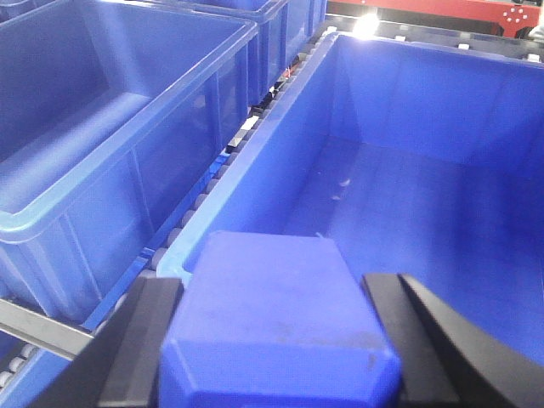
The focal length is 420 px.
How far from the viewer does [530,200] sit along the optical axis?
1.902 feet

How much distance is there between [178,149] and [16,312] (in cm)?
24.6

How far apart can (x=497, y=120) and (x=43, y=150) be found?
68.2cm

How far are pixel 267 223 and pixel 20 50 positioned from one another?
494 millimetres

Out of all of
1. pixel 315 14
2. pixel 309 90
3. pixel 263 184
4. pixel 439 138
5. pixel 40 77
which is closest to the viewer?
pixel 263 184

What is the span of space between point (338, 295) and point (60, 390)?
5.4cm

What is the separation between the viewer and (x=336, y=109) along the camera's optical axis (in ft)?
2.156

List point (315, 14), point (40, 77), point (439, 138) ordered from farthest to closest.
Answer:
point (315, 14) > point (40, 77) > point (439, 138)

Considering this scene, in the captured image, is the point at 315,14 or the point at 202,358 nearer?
the point at 202,358

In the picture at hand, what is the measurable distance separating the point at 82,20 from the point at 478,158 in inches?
27.46

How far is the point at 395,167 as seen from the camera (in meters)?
0.638

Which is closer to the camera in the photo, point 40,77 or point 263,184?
point 263,184

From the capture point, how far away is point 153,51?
0.742 metres

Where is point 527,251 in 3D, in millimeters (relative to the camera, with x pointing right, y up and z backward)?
(309, -75, -514)

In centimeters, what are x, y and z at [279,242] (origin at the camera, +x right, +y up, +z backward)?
(0.2, -1.5, -11.7)

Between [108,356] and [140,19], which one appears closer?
[108,356]

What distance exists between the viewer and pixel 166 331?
8.7 cm

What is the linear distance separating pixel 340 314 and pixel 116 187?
388mm

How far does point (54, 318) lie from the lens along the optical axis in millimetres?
435

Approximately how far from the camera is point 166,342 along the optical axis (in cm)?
7.2

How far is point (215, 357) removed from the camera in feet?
0.227

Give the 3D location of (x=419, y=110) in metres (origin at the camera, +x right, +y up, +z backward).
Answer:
(0.215, 0.116, -0.617)

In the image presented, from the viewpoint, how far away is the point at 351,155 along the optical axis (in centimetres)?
65.8
